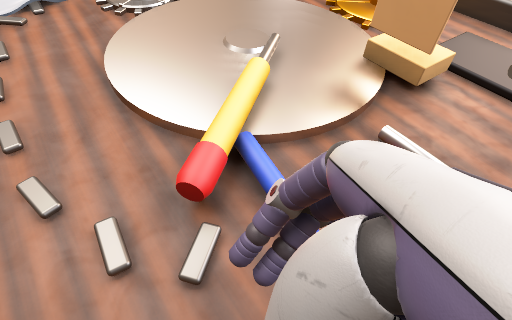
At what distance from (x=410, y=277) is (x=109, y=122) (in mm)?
394

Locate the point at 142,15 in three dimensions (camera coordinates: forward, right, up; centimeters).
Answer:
(56.6, -20.6, 26.3)

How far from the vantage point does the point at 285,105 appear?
0.399 m

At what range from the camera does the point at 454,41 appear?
0.546m

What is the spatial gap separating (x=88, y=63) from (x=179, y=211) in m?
0.321

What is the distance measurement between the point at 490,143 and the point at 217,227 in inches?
13.95

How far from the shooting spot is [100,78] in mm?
451

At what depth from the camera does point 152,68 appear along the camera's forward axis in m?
0.445

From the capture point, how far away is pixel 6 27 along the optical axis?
21.51 inches

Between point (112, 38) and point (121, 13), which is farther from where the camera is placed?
point (121, 13)

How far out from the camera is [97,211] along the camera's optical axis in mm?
299

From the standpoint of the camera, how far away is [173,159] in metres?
0.349

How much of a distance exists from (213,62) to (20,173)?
27.7 cm

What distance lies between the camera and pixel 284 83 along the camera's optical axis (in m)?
0.431

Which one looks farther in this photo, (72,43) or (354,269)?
(72,43)

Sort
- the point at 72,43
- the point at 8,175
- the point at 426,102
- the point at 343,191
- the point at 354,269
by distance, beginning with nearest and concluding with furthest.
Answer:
1. the point at 354,269
2. the point at 343,191
3. the point at 8,175
4. the point at 426,102
5. the point at 72,43

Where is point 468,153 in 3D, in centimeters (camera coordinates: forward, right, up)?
(37.5, 25.6, 0.8)

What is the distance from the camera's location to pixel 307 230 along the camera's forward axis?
18.4cm

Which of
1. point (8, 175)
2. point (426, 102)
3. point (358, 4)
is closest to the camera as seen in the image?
point (8, 175)

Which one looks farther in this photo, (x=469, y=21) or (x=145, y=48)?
(x=469, y=21)

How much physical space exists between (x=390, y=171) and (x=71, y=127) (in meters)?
0.393

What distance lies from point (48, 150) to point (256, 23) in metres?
0.389

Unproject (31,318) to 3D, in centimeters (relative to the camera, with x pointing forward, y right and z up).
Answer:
(23.4, -16.8, -11.9)
